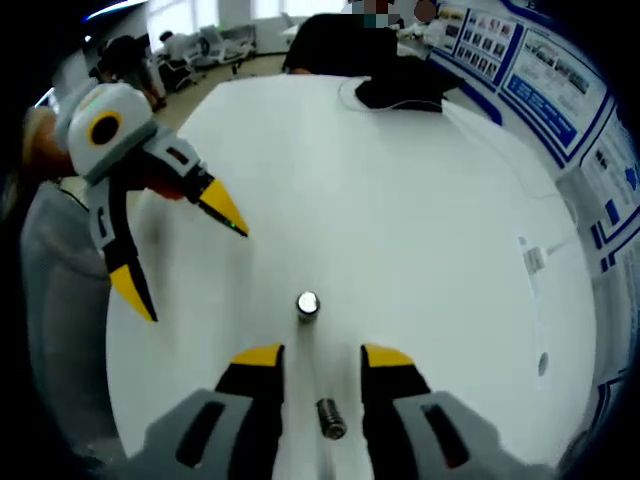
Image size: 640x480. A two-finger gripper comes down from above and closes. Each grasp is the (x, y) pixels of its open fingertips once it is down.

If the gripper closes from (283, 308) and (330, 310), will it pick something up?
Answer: Yes

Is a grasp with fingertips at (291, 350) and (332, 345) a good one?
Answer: No

